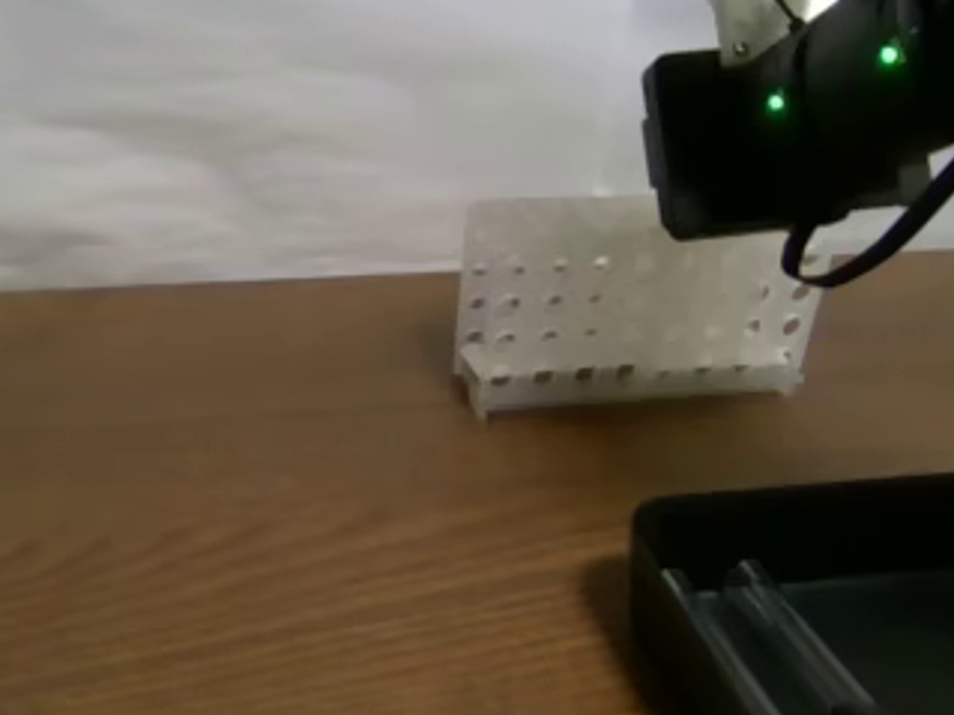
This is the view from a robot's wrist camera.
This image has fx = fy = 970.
### With the gripper opened to 2.7 in, will the white perforated plastic rack at (x=608, y=312) fit between the fingers?
No.

### What is the longest dimension of the white perforated plastic rack at (x=608, y=312) in inches? Roughly is fine. Tell me briefly.
Roughly 7 in.

